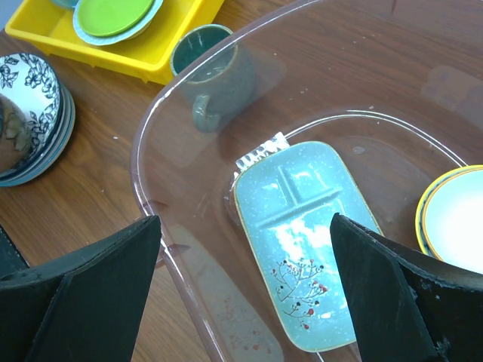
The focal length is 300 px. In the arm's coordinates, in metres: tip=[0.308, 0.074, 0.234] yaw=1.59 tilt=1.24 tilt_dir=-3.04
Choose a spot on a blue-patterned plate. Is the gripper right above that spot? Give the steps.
Blue-patterned plate: pixel (289, 196)
Going straight down, the gripper lands at: (288, 262)
Gap right in the image ≈ 0.004 m
Gap up in the image ≈ 0.077 m
Image right, in the arm's axes = (cos(yaw), sin(yaw)) = (cos(1.59), sin(1.59)) = (-0.019, 1.000)
Image up, in the arm's axes = (-sin(yaw), cos(yaw)) = (-1.000, -0.019)
Move = gap right * image right + gap up * image up = 0.004 * (-0.019, 1.000) + 0.077 * (-1.000, -0.019) = (-0.077, 0.003) m
New position = tip + move = (0.308, 0.074) + (-0.077, 0.003) = (0.231, 0.077) m
Distance to move = sqrt((-0.077)^2 + 0.003^2) = 0.077 m
Lined up (within 0.02 m)? 0.077 >= 0.02, so no
